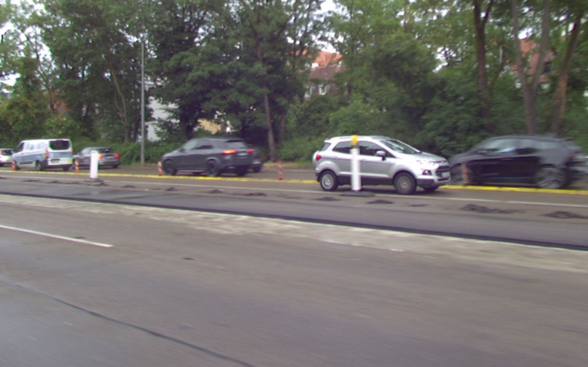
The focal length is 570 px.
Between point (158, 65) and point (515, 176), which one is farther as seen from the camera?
point (158, 65)

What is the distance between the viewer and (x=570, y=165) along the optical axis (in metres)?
16.0

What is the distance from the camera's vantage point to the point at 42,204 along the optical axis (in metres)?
16.3

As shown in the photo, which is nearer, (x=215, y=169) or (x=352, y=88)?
(x=215, y=169)

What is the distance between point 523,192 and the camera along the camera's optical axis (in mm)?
15575

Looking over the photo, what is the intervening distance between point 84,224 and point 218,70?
21775 mm

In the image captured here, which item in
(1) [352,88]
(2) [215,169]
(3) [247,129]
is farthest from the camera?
(1) [352,88]

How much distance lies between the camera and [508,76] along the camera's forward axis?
2884cm

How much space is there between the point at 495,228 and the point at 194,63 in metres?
25.4

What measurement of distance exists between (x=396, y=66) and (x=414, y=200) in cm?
1347

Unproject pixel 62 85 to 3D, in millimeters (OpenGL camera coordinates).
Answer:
(-17216, 7092, -41213)

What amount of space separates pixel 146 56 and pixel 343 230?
36.7m

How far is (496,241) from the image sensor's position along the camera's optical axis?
28.5 ft

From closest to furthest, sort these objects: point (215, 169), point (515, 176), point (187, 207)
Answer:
point (187, 207), point (515, 176), point (215, 169)

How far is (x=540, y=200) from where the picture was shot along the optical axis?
13.6 m

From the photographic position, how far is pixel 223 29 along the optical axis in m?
36.8

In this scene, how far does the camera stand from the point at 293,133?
123 feet

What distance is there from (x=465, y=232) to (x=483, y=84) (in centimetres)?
1767

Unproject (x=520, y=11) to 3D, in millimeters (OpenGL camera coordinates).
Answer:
(9279, 6841, -23219)

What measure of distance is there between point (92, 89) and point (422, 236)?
40153 millimetres

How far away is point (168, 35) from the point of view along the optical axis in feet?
116

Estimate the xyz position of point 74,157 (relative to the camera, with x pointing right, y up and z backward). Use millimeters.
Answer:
(-13238, 1506, -33820)

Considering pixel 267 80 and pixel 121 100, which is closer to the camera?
pixel 267 80
